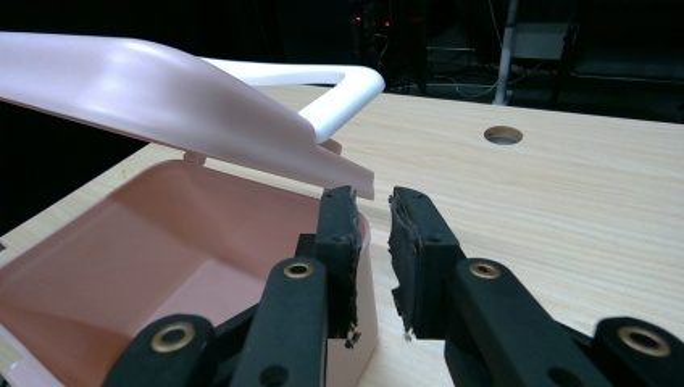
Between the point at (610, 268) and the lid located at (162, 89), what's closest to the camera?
the lid located at (162, 89)

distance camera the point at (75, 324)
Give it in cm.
27.0 centimetres

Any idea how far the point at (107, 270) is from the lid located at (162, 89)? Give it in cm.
24.8 centimetres

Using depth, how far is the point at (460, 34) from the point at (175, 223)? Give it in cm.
220.5 centimetres

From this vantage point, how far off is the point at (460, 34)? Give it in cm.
210.1 centimetres

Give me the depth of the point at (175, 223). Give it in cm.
33.1 centimetres

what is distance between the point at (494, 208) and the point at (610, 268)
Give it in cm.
11.4 centimetres

